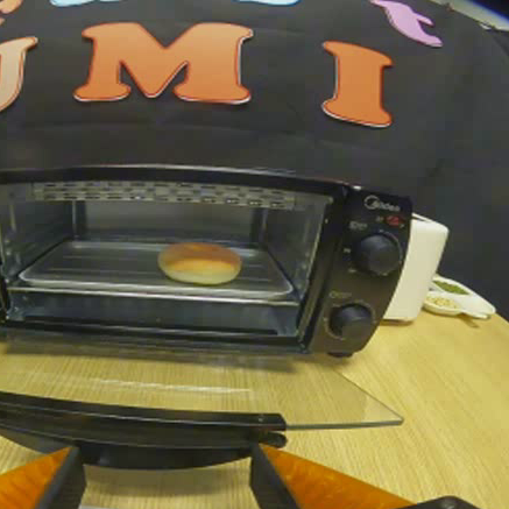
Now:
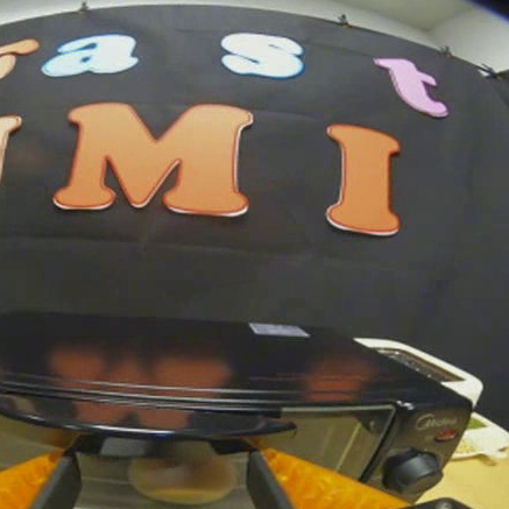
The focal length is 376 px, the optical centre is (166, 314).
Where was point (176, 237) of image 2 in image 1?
[187, 119]
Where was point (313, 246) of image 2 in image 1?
[312, 130]
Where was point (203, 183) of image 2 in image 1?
[209, 79]
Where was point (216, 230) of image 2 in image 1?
[222, 114]
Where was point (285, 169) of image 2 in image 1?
[283, 68]
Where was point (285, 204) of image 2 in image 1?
[285, 97]
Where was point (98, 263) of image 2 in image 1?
[118, 147]
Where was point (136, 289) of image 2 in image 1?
[153, 167]
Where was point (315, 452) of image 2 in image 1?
[288, 230]
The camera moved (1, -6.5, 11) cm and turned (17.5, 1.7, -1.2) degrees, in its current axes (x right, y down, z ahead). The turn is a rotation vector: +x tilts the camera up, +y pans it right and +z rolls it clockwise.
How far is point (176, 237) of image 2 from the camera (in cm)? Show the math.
Same point in image 1: (187, 119)
Lens distortion: too large to triangulate
Depth by eye ≈ 68.5 cm
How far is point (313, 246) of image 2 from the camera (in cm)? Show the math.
Same point in image 1: (312, 130)
Lens distortion: too large to triangulate
Depth by eye ≈ 66.5 cm
